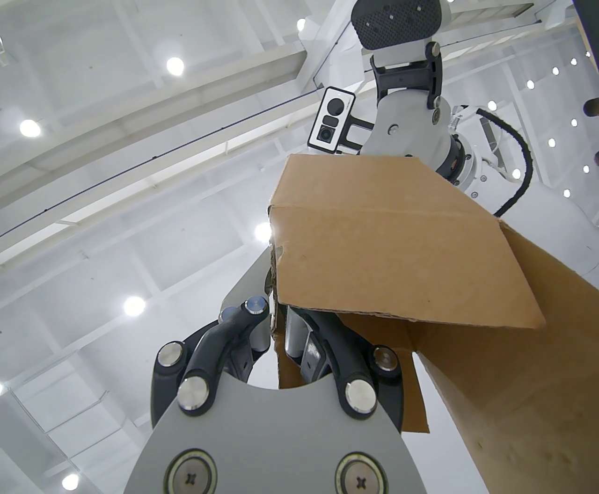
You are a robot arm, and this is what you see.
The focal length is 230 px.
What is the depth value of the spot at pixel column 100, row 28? approximately 282.8 centimetres
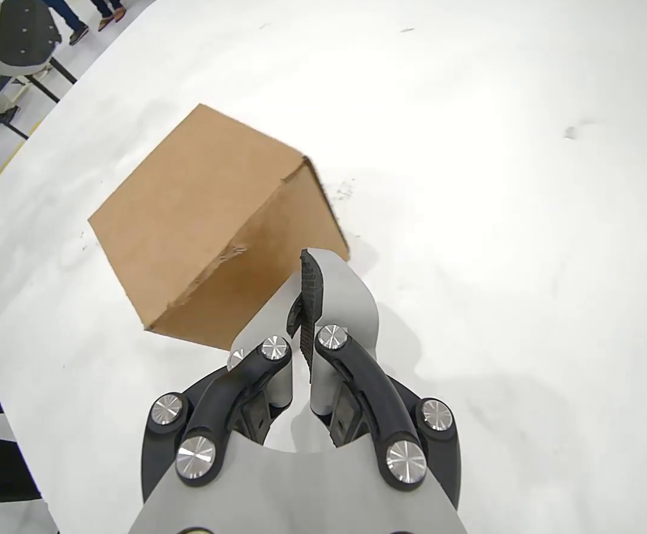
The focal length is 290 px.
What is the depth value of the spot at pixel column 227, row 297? approximately 11.6 centimetres
